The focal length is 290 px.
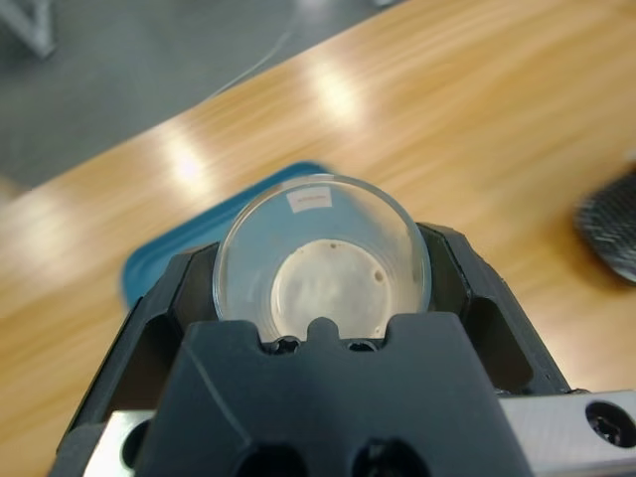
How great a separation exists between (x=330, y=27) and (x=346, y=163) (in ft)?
5.14

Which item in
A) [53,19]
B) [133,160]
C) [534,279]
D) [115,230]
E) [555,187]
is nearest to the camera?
[534,279]

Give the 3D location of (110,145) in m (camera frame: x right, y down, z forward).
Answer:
(-1.055, -0.554, 1.448)

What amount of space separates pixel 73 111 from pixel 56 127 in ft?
0.41

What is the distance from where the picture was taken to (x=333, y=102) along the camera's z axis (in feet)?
1.07

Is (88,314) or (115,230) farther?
(115,230)

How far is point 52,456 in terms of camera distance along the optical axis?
0.822ft

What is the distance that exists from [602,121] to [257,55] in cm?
162.6

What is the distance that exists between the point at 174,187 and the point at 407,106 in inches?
10.48

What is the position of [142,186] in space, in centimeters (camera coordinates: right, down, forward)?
(-20.6, -8.1, 33.4)

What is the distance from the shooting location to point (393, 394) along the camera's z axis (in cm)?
4.7

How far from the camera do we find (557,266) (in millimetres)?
235

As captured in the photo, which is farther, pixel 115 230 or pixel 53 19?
pixel 53 19

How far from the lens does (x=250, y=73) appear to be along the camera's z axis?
1.45 metres

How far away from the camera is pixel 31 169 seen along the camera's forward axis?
4.913ft

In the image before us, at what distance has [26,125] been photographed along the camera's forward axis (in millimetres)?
1632

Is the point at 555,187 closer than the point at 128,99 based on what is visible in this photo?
Yes

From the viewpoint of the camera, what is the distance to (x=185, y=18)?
1.70m

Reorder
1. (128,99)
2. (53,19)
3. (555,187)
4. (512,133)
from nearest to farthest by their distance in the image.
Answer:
(555,187) → (512,133) → (128,99) → (53,19)

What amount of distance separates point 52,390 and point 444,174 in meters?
0.42

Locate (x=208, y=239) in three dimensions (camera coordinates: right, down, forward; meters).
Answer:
(-0.116, -0.018, 0.294)

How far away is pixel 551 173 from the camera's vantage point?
26.1 cm

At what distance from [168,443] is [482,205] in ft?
0.93
